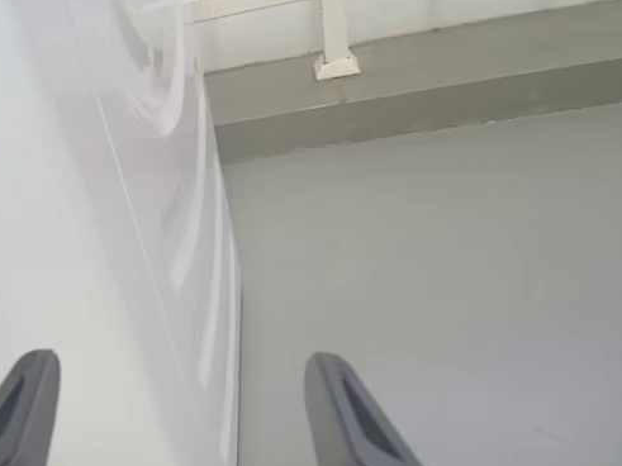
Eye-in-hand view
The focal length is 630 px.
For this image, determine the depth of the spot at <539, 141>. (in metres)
Looks like 0.981 m.

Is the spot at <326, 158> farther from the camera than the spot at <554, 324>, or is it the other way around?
The spot at <326, 158> is more distant.

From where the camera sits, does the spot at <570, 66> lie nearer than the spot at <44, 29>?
No

